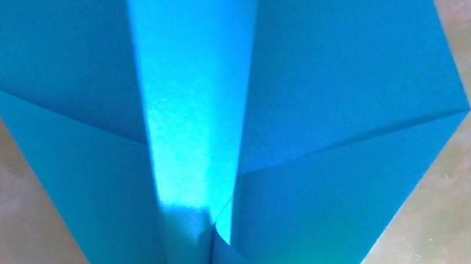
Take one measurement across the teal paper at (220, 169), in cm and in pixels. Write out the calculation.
Physical span ≈ 9.3 cm
Edge pixels: (33, 169), (426, 169)
Span in pixels = 426 - 33 = 393 px
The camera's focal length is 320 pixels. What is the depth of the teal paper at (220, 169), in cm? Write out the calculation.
Distance from the camera = focal length · physical span / span in pixels = 320 · 9.3 / 393 = 7.6 cm
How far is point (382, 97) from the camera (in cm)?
7.3
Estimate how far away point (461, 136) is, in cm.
9.6
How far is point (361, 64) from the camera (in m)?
0.072
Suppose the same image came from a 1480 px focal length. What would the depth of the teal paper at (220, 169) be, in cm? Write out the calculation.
Distance from the camera = focal length · physical span / span in pixels = 1480 · 9.3 / 393 = 35.0 cm
